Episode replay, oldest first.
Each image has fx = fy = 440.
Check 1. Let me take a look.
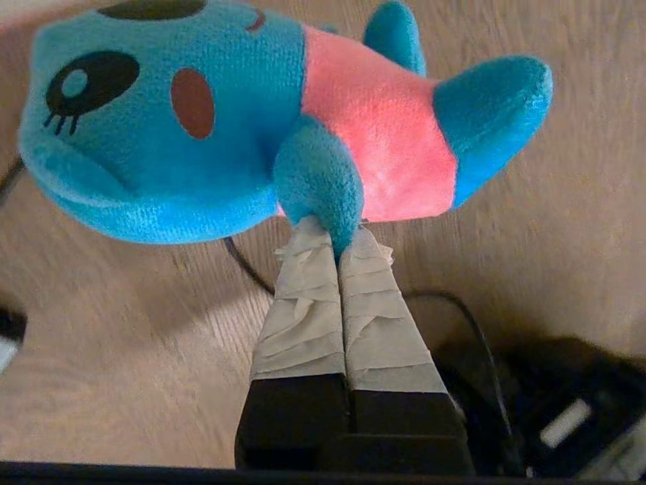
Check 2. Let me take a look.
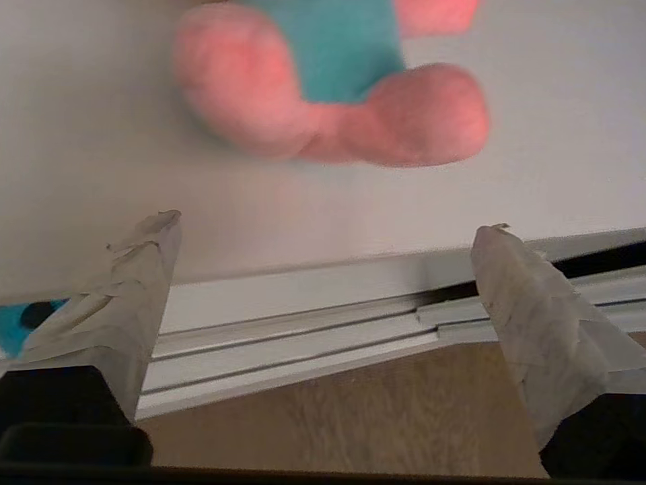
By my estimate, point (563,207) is 312mm from the camera.
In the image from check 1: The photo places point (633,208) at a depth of 836mm.
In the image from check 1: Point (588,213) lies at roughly 775mm from the camera.
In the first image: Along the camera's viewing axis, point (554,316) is 833mm out.
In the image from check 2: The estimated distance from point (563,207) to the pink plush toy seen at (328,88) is 218mm.
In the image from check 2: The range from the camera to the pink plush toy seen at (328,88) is 171mm.
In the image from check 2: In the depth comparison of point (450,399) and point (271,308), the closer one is point (271,308).
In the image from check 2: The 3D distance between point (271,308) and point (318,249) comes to 491mm.
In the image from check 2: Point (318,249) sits 216mm from the camera.
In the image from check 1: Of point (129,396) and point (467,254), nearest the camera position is point (129,396).
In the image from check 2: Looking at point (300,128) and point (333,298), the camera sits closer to point (300,128).
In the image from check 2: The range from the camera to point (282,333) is 694mm.
